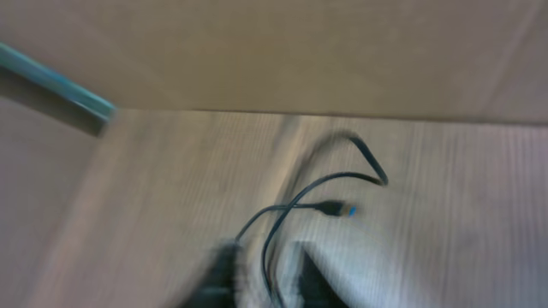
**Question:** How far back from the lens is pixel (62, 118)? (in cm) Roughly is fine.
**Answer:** 48 cm

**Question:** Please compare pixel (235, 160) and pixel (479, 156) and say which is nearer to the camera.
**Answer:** Pixel (479, 156)

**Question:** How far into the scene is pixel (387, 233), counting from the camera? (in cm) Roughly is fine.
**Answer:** 28 cm

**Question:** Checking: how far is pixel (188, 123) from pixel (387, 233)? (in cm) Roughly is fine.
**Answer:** 33 cm

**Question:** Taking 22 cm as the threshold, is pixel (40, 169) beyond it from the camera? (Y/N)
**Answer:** Y

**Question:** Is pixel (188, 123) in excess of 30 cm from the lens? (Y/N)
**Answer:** Y

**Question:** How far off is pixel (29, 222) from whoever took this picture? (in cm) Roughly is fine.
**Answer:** 45 cm

